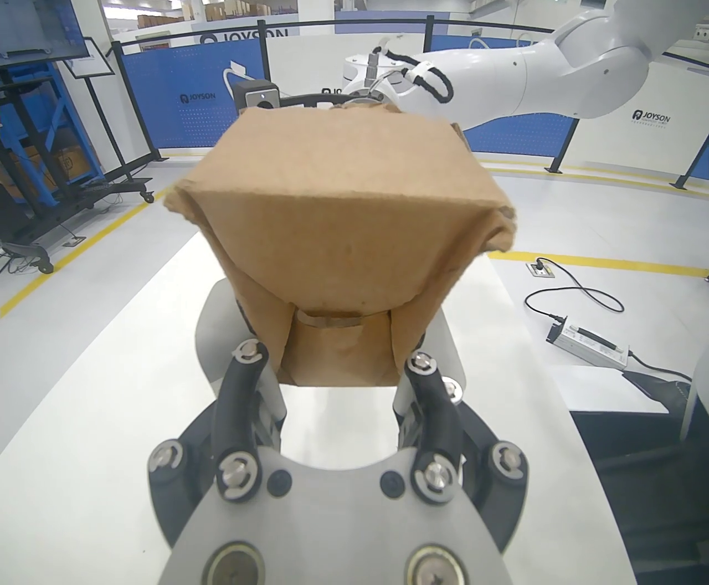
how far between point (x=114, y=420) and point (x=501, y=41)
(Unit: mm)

~3297 mm

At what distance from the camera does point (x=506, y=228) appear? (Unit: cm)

~5.7 cm

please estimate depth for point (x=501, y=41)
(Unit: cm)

~203.4 cm

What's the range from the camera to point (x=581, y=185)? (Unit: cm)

~233.2 cm

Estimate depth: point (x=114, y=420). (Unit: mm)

~264 mm

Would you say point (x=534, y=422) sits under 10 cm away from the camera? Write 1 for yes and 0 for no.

0

